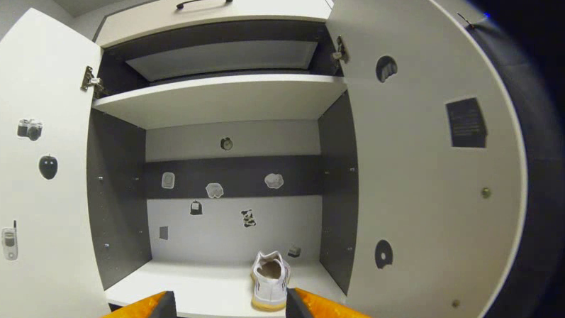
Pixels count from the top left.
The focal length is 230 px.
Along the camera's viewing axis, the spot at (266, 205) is 605 millimetres out.
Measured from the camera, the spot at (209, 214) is 582 millimetres away.
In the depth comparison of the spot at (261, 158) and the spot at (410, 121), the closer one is the spot at (410, 121).
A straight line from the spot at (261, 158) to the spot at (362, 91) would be 382 millimetres long.
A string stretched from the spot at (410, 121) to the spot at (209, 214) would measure 546 millimetres.
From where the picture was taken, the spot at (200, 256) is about 556 millimetres away.
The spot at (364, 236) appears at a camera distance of 314 millimetres.
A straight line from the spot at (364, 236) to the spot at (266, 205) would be 338 millimetres long.
